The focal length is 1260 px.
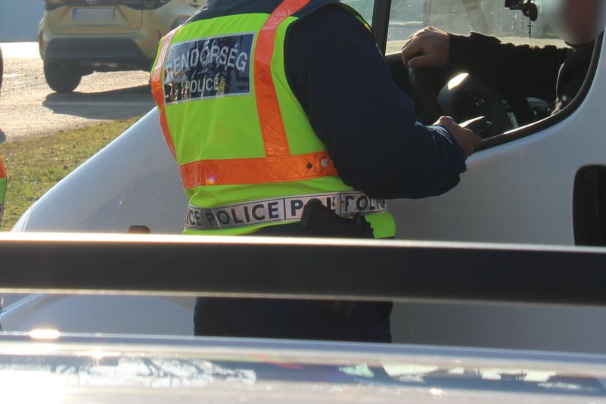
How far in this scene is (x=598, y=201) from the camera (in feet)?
8.96

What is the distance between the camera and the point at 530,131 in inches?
111

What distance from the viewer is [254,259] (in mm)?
1384

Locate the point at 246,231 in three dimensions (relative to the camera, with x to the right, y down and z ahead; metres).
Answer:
(-0.12, 0.06, 2.61)

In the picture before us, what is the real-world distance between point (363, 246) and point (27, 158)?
8516 millimetres

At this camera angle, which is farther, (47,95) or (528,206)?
(47,95)

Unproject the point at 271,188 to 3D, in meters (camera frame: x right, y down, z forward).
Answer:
(-0.06, -0.03, 2.56)

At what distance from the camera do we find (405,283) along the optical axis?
134cm

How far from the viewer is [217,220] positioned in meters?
2.65

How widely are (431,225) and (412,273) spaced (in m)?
1.69

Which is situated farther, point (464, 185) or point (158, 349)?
point (464, 185)

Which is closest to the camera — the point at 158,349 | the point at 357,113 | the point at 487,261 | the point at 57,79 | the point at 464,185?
the point at 487,261

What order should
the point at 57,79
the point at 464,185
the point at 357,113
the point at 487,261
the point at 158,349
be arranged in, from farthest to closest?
the point at 57,79 > the point at 464,185 > the point at 357,113 > the point at 158,349 > the point at 487,261

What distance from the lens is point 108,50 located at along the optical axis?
1457cm

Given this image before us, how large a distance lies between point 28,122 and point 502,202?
10234 mm

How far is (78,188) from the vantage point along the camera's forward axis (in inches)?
128

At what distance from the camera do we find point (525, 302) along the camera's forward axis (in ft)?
4.41

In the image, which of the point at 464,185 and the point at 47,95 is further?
the point at 47,95

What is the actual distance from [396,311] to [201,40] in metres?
0.82

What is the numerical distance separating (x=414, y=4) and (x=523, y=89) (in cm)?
44

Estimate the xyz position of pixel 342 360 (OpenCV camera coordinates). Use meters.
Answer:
(0.05, 0.19, 1.59)

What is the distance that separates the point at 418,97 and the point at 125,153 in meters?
0.81

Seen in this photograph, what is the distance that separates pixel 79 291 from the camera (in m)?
1.41
